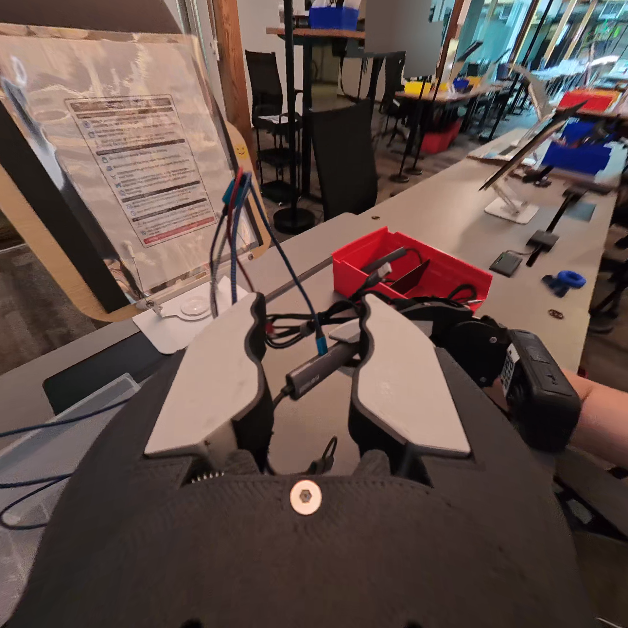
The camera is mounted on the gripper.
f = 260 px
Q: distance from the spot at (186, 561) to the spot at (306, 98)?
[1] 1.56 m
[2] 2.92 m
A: [2] 2.92 m
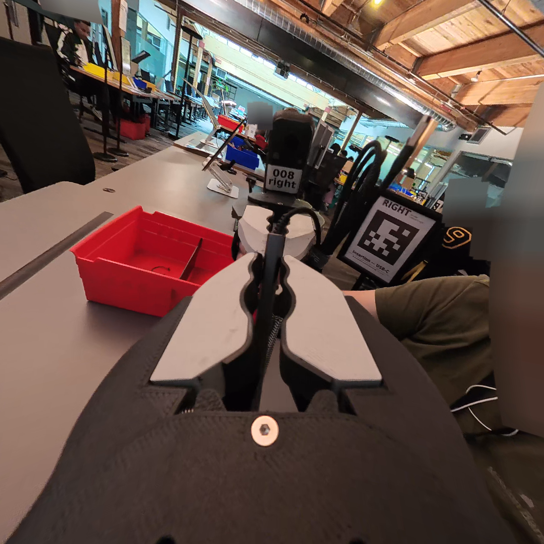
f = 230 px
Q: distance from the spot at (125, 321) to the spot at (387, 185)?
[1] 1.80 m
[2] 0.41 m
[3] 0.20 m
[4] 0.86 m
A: [2] 0.41 m
